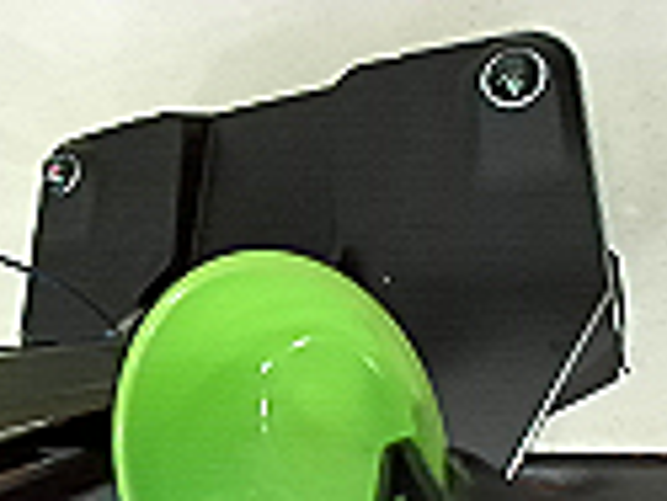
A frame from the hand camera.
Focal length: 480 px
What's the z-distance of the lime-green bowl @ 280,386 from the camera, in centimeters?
19.1 centimetres
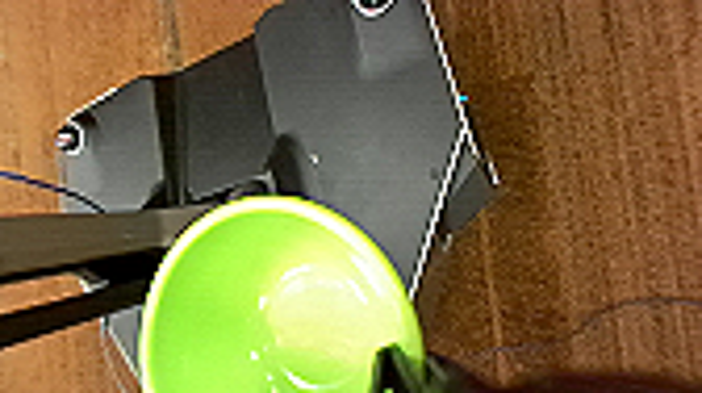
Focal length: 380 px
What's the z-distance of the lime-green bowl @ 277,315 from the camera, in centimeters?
18.1 centimetres
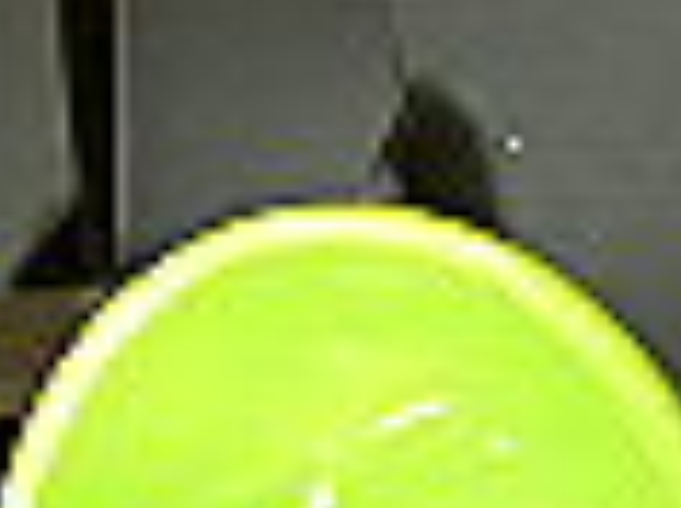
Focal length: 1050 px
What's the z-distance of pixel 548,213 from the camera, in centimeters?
43.2 centimetres
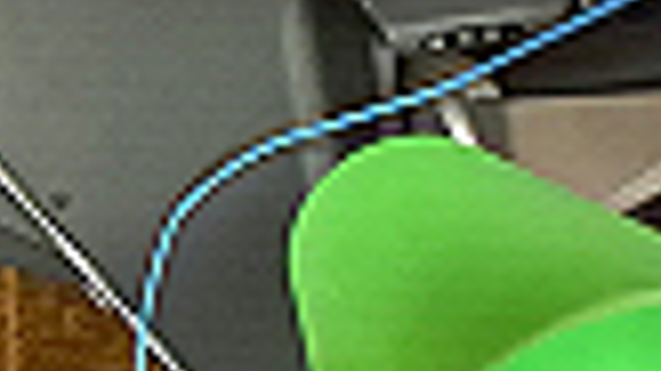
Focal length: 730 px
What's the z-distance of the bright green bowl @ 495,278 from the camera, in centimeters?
13.7 centimetres
